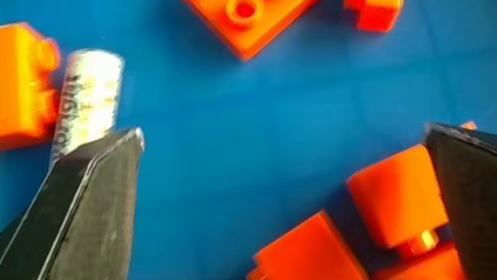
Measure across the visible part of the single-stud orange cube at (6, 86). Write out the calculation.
Actual size ≈ 3.1 cm
Edges: (5, 25), (8, 147)
Apparent size = √((8 - 5)² + (147 - 25)²) = 122 px
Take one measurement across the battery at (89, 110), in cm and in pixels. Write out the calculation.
Actual size ≈ 1.4 cm
Edges: (60, 105), (115, 115)
Apparent size = √((115 - 60)² + (115 - 105)²) = 56 px
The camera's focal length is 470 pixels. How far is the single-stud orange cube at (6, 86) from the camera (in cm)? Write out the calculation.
Distance = focal length × actual size / apparent size = 470 × 3.1 / 122 = 11.9 cm
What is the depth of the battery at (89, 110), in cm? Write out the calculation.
Distance = focal length × actual size / apparent size = 470 × 1.4 / 56 = 11.8 cm
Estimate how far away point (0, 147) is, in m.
0.12
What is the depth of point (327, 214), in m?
0.12
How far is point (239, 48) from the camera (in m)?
0.12
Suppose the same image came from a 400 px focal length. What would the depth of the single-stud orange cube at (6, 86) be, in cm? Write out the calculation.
Distance = focal length × actual size / apparent size = 400 × 3.1 / 122 = 10.2 cm
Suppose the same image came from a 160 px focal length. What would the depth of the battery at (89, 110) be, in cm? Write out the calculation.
Distance = focal length × actual size / apparent size = 160 × 1.4 / 56 = 4.0 cm
